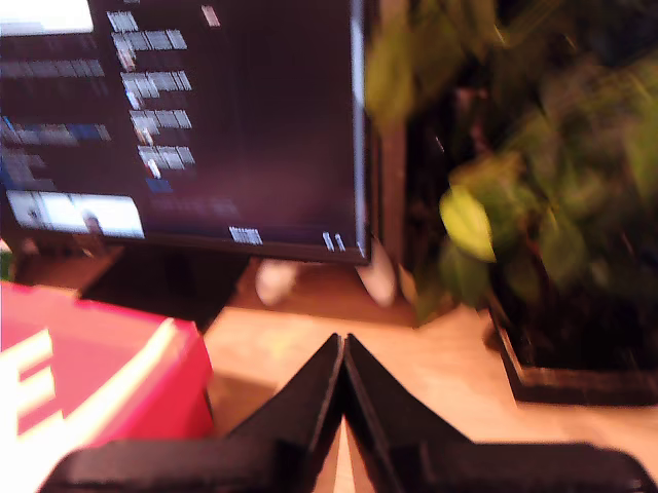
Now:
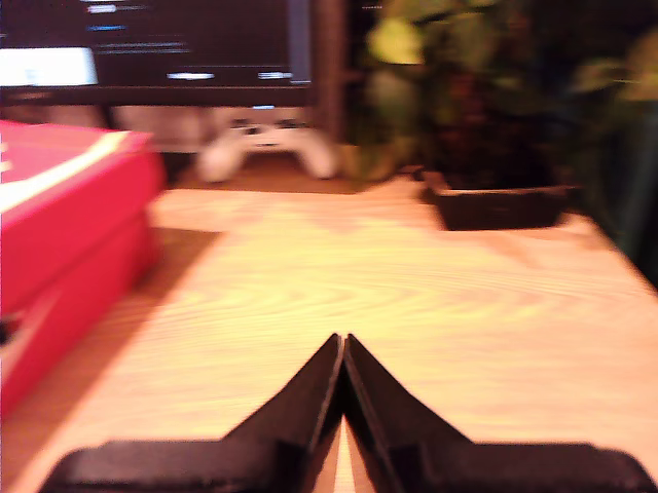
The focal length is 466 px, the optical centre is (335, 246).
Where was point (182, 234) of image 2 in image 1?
[236, 387]
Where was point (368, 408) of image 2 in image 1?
on the gripper
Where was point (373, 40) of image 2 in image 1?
[447, 212]
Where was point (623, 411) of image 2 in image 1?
out of view
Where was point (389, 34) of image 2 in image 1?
[462, 212]
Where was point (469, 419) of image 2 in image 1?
out of view
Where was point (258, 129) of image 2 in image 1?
hidden
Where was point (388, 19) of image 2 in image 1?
[461, 192]
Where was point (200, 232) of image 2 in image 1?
[255, 382]
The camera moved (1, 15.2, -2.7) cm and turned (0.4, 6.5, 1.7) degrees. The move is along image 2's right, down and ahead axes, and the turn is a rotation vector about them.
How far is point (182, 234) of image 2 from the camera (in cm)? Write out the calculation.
Same point in image 1: (236, 387)
Lens distortion: small
Corrected for the turn = (236, 387) rotated by (-0.4, -6.5, -1.7) degrees = (183, 399)
Parallax in y = 399 - 234 = 165 px
Pixels from centre = 399 - 246 = 153 px
Depth = (focal length · move down - pixels from centre · move ahead) / parallax = (466 · 15.2 - 153 · (-2.7)) / 165 = (7083.2 - (-413.1)) / 165 = 7496.3 / 165 = 45.4 cm
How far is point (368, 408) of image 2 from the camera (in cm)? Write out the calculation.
Same point in image 1: it moves with the camera, so can't triangulate
Estimated depth ≈ 8.9 cm
